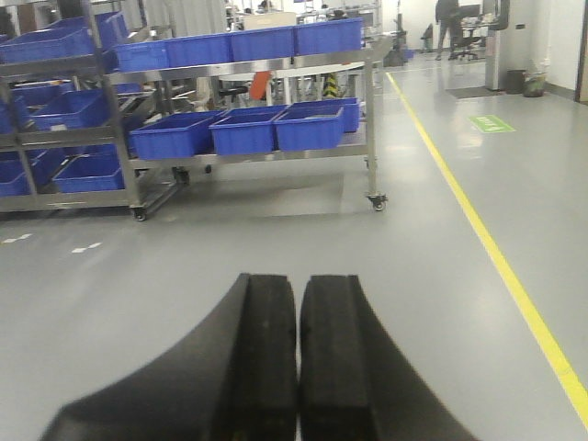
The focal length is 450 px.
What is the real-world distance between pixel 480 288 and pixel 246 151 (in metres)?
1.284

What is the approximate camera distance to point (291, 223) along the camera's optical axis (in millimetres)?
2590

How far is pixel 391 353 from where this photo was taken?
8.4 cm

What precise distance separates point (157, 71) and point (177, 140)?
36.0 centimetres

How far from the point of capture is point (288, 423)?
0.246ft

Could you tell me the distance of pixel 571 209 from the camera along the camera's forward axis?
2354 millimetres

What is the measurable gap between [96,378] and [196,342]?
1.644 m

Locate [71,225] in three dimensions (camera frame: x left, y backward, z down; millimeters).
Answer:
(1325, -2880, 159)

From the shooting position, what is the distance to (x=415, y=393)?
0.237 feet

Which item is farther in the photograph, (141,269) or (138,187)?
(138,187)

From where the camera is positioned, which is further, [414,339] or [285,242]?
[285,242]

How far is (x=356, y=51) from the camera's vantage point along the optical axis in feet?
7.063

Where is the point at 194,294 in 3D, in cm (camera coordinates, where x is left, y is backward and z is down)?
(37.5, -194.3, 40.2)

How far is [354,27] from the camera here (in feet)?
7.069

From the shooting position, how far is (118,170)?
265.8 cm

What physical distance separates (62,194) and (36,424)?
1.649 m

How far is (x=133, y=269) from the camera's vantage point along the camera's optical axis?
224.6 centimetres

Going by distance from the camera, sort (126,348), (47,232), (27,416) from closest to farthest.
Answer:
(27,416)
(126,348)
(47,232)

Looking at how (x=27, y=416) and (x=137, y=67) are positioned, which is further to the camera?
(x=137, y=67)

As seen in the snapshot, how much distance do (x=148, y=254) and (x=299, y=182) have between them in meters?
1.252

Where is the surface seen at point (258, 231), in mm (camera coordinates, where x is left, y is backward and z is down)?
(132, -2523, 177)

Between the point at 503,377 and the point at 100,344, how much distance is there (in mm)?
1363

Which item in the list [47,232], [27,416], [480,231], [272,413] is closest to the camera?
[272,413]
